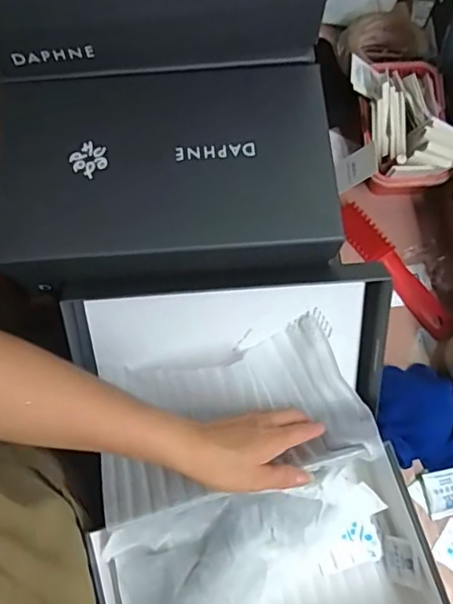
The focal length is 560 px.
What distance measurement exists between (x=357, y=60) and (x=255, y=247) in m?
0.338

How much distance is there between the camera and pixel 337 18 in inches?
29.99

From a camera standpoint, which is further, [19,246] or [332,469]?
[332,469]

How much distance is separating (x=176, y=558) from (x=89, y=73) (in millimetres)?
459

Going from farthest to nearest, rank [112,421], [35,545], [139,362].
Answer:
[139,362] > [112,421] > [35,545]

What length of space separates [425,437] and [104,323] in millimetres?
342

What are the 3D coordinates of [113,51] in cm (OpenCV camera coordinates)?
(-10.1, -22.4, 50.6)

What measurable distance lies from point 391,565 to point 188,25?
0.546 metres

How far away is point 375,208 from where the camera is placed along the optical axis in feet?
2.387

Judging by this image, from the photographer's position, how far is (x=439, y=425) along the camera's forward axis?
0.578 meters

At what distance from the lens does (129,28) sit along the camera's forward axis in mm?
481

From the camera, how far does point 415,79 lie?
667 millimetres

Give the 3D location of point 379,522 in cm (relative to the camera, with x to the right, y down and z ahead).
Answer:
(15.7, 22.6, 57.2)

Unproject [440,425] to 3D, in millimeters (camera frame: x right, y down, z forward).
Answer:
(220, 127, 579)

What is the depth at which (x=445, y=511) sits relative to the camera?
590mm

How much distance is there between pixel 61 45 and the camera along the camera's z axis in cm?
49.1

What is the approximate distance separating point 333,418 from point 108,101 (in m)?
0.371

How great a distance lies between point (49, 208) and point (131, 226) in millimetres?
73

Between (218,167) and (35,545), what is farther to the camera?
(218,167)

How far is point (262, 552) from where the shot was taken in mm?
527

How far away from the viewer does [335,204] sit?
1.591 feet

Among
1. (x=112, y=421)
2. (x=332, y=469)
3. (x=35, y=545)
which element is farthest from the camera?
(x=332, y=469)
